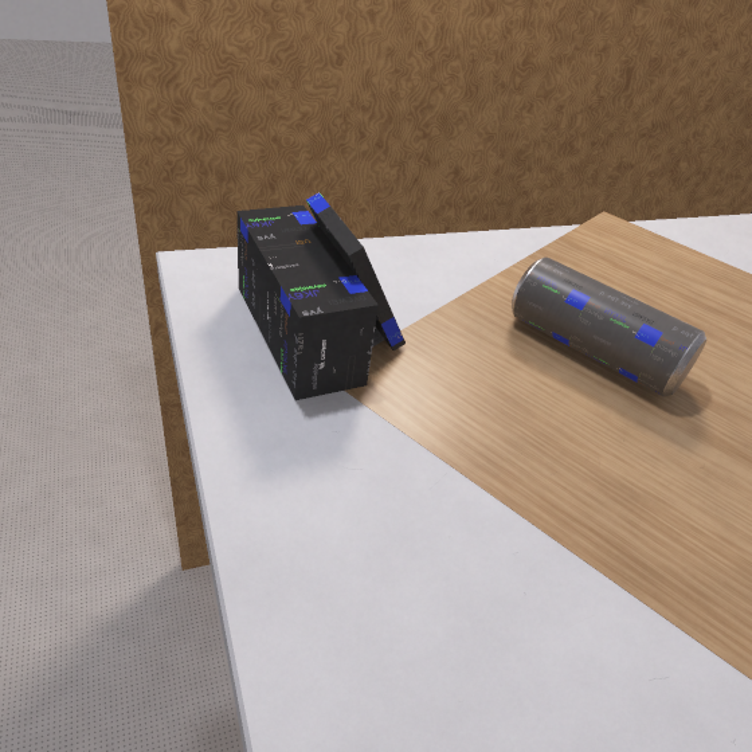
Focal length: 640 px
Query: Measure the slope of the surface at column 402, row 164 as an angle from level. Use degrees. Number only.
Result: 90
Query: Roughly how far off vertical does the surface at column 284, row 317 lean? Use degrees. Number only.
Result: 0
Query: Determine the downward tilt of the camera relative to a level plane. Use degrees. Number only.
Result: 40
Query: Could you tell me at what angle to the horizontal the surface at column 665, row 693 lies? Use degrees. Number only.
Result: 0
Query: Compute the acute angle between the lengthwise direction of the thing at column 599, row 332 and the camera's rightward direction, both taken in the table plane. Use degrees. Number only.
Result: 41
